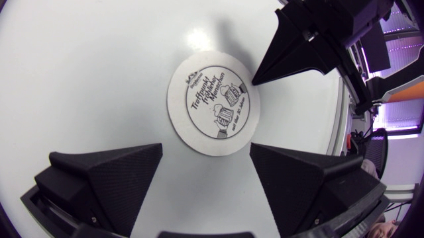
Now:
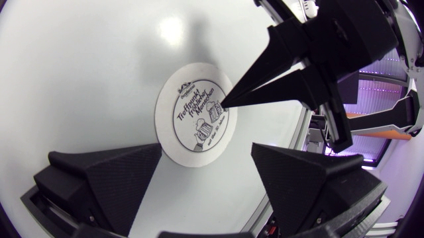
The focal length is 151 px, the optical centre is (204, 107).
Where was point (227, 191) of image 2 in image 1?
hidden
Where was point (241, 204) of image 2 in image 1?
hidden
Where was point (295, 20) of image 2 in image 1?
moved
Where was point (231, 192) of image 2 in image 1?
hidden
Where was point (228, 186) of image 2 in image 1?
hidden
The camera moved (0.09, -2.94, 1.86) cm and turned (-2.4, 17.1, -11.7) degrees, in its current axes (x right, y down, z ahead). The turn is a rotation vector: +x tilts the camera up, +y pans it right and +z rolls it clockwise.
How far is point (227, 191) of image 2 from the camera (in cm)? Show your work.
Same point in image 1: hidden, so can't triangulate
Depth by eye ≈ 18.2 cm
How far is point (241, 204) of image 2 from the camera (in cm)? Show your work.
Same point in image 1: hidden, so can't triangulate
Depth by eye ≈ 21.4 cm
